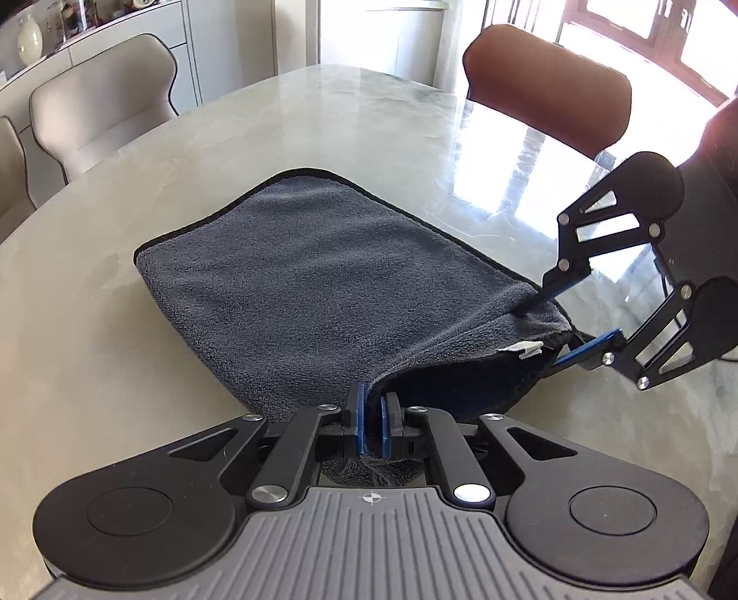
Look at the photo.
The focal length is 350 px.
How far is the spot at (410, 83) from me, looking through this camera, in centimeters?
47.4
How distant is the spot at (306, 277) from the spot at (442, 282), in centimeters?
8.8
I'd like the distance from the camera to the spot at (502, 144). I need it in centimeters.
36.2
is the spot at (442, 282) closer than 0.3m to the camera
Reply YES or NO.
YES
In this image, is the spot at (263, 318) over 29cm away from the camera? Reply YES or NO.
NO
